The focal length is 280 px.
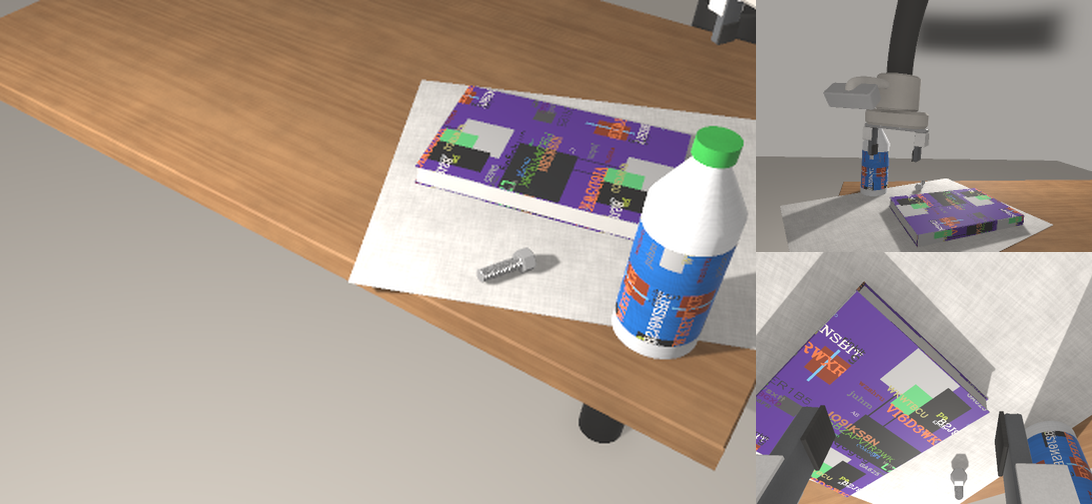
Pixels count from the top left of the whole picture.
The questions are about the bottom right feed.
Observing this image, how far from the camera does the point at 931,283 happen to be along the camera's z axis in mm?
224

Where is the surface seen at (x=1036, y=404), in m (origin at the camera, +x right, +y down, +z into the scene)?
(0.119, 0.028, 0.286)

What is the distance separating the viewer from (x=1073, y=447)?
27.0cm

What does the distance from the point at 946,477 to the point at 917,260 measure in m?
0.279

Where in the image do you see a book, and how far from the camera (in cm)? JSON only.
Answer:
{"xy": [864, 395], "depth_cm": 27.6}

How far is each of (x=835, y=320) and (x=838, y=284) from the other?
0.030 meters

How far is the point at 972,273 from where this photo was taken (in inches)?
8.47

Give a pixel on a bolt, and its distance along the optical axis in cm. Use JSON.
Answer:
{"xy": [958, 482], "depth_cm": 35.0}

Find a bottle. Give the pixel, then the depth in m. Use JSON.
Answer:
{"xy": [1069, 451], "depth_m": 0.263}

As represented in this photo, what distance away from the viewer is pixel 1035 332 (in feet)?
0.779

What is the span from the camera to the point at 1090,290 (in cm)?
21.0

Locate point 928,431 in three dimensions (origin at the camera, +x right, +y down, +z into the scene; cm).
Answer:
(0.5, 5.6, 29.7)

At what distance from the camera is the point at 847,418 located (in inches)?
11.72

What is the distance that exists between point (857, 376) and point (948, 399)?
86mm

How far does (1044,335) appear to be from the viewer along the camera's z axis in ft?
0.782

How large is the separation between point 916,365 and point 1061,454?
16.7 centimetres

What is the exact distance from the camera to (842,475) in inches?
14.10
